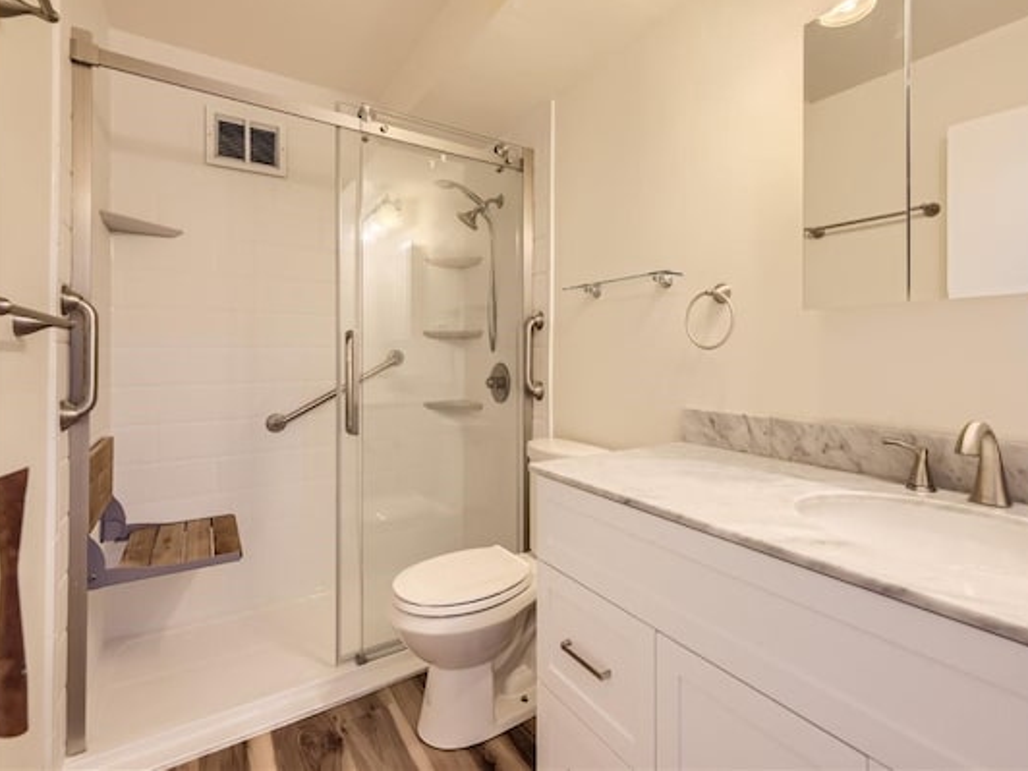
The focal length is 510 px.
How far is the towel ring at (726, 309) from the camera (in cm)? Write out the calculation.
Opposite edges: (714, 285), (714, 350)
Actual span: about 18.3 cm
Span in the image = 350 - 285 = 65 px
Depth = focal length * actual span / span in the image = 510 * 18.3 / 65 = 143.6 cm
